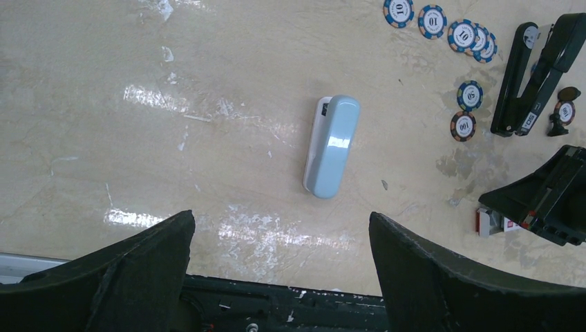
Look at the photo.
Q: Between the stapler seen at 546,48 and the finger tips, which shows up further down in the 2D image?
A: the finger tips
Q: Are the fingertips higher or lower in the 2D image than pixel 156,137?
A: lower
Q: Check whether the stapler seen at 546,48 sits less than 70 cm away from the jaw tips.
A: yes
